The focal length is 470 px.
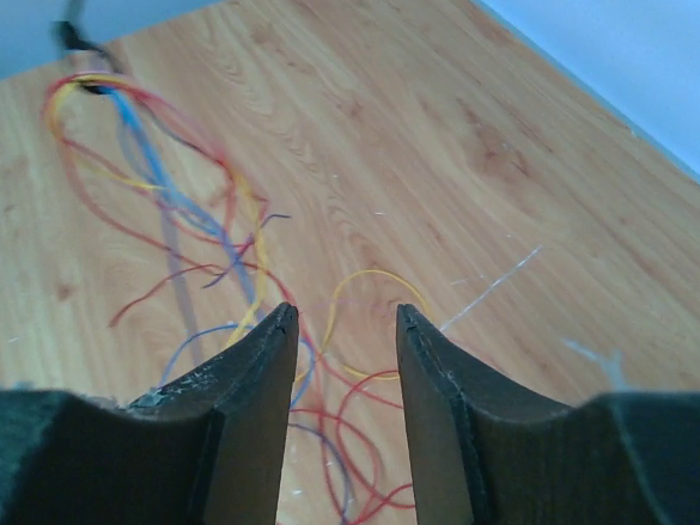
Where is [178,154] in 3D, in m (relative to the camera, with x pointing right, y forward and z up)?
(-0.187, 0.505, 0.118)

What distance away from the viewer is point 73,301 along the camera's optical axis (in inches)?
16.63

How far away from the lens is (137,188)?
0.484 metres

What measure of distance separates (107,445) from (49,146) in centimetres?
59.7

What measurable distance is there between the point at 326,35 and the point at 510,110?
0.847 feet

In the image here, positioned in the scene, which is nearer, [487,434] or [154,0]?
[487,434]

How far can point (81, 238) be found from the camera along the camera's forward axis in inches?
17.95

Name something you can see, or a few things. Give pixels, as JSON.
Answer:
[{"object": "wires", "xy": [210, 226]}]

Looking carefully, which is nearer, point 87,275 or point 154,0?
point 87,275

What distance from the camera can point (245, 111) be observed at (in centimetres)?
53.4

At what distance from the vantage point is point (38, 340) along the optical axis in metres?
0.405

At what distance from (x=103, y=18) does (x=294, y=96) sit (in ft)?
1.018

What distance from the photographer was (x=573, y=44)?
551mm

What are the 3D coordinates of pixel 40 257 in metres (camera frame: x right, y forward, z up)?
(-0.300, 0.446, 0.005)

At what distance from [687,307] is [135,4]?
0.741m

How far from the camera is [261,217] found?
0.462 meters

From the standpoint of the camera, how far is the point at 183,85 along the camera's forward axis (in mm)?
559

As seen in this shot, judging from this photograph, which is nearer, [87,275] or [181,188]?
[87,275]
